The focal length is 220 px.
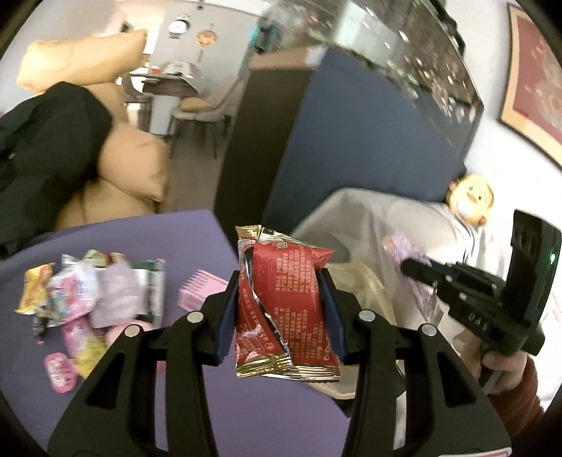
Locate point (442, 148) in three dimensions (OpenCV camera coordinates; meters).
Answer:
(0.578, -0.268, 0.563)

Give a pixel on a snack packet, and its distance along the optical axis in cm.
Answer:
(286, 310), 9.2 cm

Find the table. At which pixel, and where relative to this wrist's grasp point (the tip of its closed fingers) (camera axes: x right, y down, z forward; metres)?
(148, 232), offset (-0.230, -0.021, 0.200)

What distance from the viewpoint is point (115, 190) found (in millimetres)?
417

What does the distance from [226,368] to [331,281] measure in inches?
7.55

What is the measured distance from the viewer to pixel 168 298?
25.3 centimetres

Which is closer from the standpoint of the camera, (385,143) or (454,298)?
(454,298)

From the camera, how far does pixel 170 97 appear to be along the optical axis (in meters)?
1.953

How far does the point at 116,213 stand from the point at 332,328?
494 millimetres

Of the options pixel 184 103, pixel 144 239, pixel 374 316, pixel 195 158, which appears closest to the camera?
pixel 374 316

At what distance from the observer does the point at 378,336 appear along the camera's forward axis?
0.203 ft

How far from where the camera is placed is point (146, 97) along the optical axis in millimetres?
2051

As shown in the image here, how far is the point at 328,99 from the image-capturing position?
0.334 meters

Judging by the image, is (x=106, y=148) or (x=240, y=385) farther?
(x=106, y=148)

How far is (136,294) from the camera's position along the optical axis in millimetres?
197

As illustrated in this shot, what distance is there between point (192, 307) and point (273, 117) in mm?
398

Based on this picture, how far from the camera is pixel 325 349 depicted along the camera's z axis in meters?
0.088

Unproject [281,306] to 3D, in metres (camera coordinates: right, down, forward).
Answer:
(0.001, 0.036, 0.092)

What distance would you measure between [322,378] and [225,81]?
2.351m
